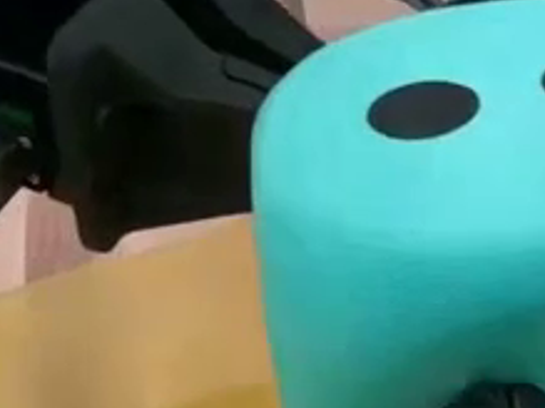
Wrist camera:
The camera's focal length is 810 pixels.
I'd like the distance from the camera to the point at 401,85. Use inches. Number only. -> 5.0
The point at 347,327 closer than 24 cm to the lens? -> Yes
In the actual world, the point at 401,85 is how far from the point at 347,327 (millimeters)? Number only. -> 42
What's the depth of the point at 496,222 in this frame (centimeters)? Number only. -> 10.0
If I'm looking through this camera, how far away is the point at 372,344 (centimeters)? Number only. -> 10.2
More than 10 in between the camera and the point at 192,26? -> No
